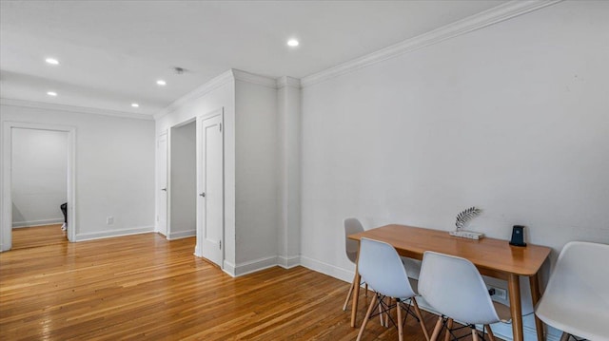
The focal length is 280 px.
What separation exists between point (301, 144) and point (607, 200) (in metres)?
3.03

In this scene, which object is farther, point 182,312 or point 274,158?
point 274,158

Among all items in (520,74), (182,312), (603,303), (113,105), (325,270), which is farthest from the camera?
(113,105)

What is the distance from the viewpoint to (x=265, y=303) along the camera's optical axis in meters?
2.81

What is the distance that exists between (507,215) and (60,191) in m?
9.52

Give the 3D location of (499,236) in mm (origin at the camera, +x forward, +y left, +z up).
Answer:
(2234, -1554, -532)

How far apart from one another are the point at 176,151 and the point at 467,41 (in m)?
5.08

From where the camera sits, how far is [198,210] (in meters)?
4.48

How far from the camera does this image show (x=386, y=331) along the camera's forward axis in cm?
230

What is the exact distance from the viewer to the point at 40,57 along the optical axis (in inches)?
123

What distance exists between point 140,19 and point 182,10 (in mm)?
425

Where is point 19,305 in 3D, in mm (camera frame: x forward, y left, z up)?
(2803, 2855, -1354)

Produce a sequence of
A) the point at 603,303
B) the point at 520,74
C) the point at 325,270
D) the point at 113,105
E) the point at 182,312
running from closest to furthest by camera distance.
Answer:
1. the point at 603,303
2. the point at 520,74
3. the point at 182,312
4. the point at 325,270
5. the point at 113,105

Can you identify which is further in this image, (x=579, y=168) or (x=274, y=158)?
(x=274, y=158)

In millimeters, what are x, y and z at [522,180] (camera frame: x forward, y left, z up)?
(2131, -1663, -80)

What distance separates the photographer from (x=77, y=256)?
4402 millimetres

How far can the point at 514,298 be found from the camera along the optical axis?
1569 millimetres

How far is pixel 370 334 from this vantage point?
226 centimetres

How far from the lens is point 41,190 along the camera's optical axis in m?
7.11

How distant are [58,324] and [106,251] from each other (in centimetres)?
256

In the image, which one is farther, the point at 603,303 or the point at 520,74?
the point at 520,74

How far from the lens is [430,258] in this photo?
171cm

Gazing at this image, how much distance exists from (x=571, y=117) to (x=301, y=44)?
2286 millimetres
